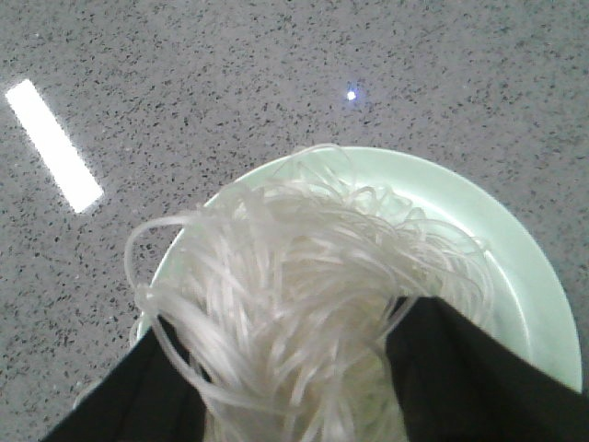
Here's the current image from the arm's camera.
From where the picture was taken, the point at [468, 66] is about 265 mm away.
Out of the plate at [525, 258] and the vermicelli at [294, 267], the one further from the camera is the plate.
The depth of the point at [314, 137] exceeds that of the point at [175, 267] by 38 mm.
